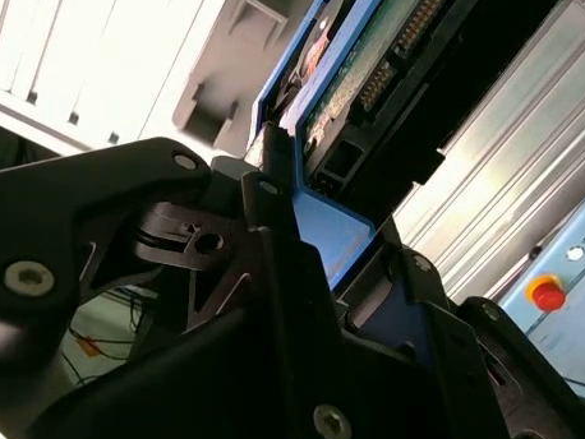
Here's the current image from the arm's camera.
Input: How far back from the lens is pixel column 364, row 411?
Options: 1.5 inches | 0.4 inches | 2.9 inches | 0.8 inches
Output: 2.9 inches
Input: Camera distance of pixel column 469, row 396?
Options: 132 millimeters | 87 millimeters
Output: 87 millimeters
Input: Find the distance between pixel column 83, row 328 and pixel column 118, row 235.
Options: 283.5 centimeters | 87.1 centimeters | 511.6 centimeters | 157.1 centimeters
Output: 157.1 centimeters
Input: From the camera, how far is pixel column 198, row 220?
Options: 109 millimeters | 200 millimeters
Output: 109 millimeters
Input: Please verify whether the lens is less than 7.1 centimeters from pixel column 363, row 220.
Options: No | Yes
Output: No
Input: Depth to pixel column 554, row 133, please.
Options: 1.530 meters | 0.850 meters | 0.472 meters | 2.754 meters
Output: 0.472 meters
